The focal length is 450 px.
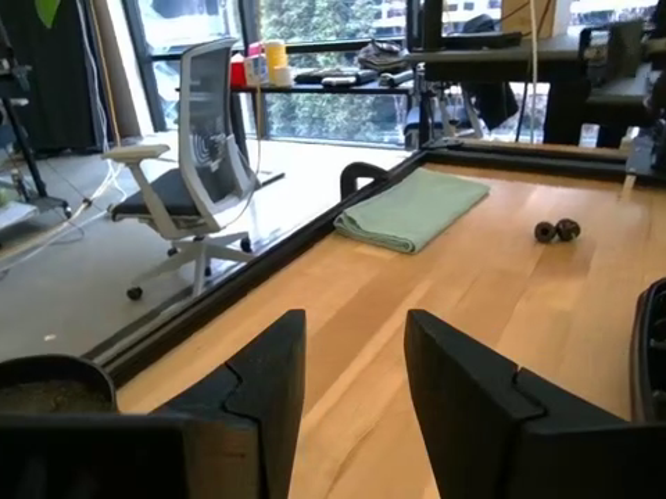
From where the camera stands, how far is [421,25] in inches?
46.24

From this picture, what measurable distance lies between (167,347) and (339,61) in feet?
9.280

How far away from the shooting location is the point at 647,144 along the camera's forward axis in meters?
0.735

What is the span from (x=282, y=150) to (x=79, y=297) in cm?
248.6

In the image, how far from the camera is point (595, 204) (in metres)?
0.608

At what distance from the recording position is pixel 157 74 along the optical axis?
4281 millimetres

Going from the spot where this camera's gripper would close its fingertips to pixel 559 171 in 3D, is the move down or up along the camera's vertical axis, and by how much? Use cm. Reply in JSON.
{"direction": "up", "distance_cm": 14.3}

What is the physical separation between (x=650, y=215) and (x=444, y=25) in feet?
2.845

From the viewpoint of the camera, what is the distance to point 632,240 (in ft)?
1.701

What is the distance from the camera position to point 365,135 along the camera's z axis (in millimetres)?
3720

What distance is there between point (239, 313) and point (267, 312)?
0.028 meters

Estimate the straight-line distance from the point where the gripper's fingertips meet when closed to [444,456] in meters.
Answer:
0.036

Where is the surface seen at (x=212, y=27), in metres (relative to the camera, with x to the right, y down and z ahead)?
(-1.126, -2.084, 4.161)

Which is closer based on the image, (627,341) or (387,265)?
(627,341)

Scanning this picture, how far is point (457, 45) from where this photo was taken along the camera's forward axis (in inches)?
44.98

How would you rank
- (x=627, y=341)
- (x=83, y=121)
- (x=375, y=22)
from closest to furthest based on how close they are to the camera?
1. (x=627, y=341)
2. (x=375, y=22)
3. (x=83, y=121)

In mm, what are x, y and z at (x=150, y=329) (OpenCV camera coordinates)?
(-166, 73, 401)

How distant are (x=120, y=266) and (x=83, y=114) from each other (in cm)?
188.2

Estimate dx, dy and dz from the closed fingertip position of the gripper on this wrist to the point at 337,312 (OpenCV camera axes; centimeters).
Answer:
(-0.2, 4.0, 32.1)

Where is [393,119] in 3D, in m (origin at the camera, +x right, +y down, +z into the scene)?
(0.471, -1.020, 3.559)

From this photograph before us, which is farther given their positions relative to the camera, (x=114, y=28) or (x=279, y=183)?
(x=114, y=28)

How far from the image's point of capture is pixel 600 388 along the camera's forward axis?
328 mm

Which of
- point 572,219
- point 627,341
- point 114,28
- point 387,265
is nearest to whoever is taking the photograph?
point 627,341

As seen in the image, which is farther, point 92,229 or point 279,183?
point 279,183

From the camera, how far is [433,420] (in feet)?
0.282

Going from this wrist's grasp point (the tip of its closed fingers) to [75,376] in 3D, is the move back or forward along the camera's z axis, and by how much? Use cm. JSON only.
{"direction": "forward", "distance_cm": 13.1}

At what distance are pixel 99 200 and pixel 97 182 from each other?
1.592 feet
